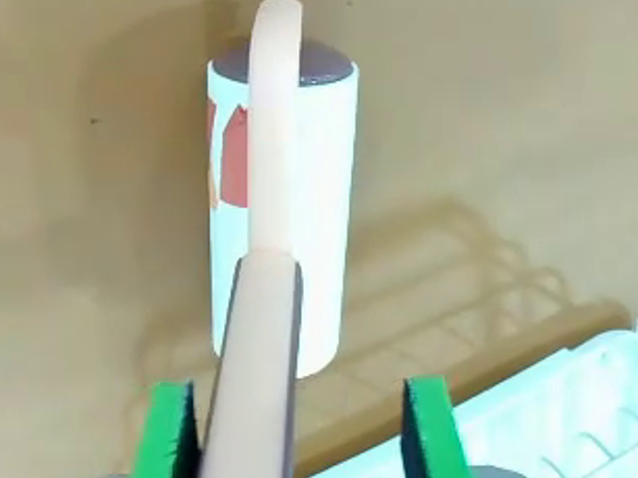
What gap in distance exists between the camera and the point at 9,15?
0.653ft

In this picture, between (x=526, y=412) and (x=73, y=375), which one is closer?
(x=73, y=375)

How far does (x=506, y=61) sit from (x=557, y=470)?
24.8 centimetres

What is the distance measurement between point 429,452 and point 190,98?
0.148 metres

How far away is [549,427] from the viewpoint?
1.244 feet

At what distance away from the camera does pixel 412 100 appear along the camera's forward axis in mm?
264

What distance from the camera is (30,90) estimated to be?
21.2 cm

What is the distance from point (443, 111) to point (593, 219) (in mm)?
105

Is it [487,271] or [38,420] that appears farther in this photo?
[487,271]

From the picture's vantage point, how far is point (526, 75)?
0.277 meters

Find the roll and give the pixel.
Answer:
[323,208]

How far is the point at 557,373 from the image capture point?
0.352 metres

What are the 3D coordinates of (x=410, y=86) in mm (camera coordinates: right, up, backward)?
(32, 54, -260)

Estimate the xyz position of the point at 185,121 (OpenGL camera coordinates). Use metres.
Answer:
(-0.042, 0.037, -0.236)

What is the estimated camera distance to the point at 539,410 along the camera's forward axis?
36.8cm

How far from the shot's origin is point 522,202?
30.7cm

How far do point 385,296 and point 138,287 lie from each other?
0.328 feet

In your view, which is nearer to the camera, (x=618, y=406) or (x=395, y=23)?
(x=395, y=23)
